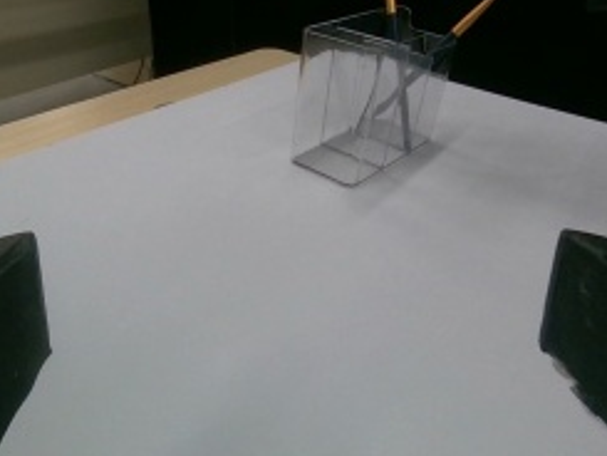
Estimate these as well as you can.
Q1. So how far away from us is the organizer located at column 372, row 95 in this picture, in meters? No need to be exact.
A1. 0.36

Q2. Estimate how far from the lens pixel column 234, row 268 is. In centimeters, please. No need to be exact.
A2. 30

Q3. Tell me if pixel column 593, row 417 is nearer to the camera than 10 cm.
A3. no

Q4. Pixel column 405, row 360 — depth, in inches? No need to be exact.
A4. 10

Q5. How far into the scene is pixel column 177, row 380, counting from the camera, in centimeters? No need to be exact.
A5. 23

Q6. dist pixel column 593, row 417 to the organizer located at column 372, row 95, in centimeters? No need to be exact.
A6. 22

